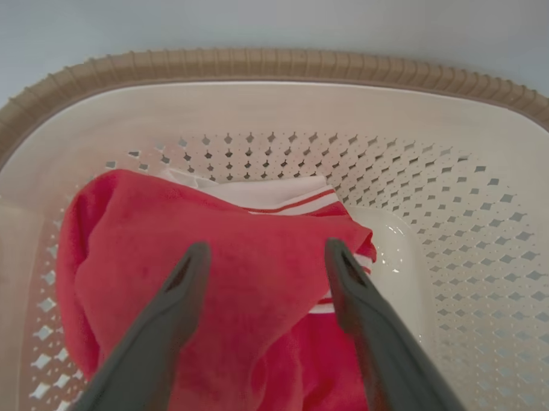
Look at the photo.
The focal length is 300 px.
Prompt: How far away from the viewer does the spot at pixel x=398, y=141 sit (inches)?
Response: 6.9 inches

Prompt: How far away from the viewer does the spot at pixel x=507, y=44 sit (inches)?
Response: 5.0 inches

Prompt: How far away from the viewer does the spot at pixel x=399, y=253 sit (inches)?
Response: 10.1 inches

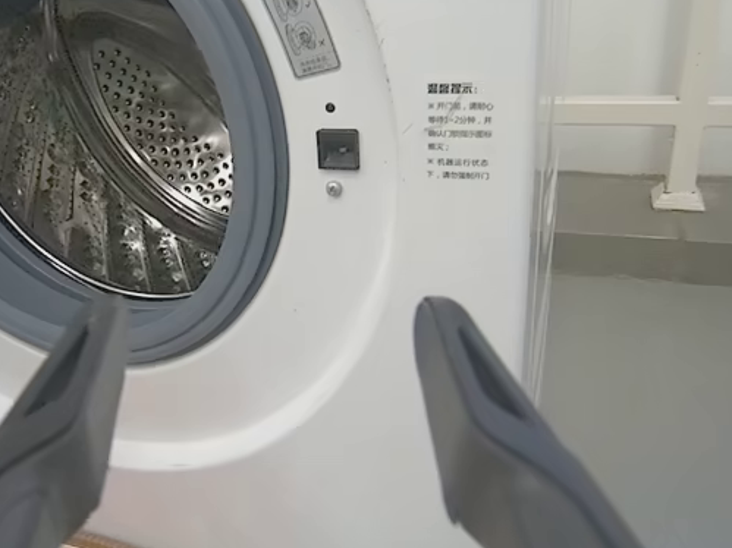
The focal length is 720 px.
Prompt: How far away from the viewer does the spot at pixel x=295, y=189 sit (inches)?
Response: 15.0 inches

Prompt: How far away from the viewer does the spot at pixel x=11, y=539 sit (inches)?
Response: 2.4 inches

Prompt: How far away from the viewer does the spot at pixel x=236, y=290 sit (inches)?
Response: 16.5 inches

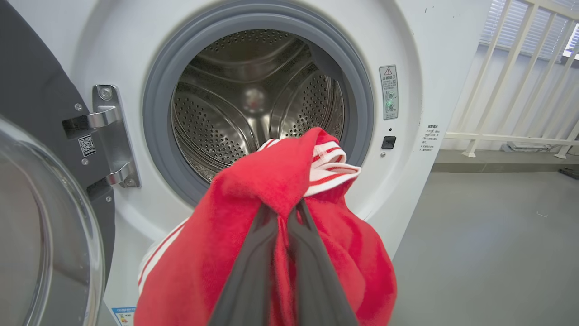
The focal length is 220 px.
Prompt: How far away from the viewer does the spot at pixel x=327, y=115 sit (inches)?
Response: 26.3 inches

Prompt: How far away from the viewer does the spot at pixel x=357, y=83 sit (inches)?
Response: 12.1 inches

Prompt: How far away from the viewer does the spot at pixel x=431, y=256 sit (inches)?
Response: 28.6 inches

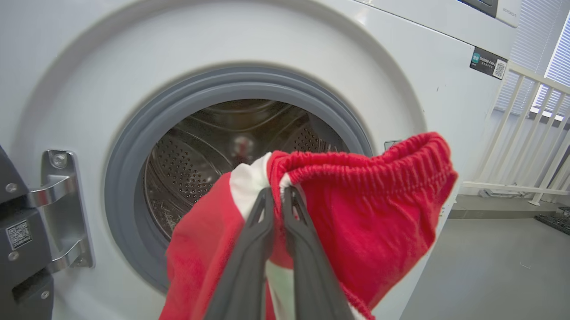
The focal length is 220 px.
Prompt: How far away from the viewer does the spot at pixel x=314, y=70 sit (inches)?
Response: 8.8 inches

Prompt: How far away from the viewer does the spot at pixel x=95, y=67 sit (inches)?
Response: 6.9 inches

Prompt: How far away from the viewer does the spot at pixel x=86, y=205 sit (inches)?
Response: 8.3 inches

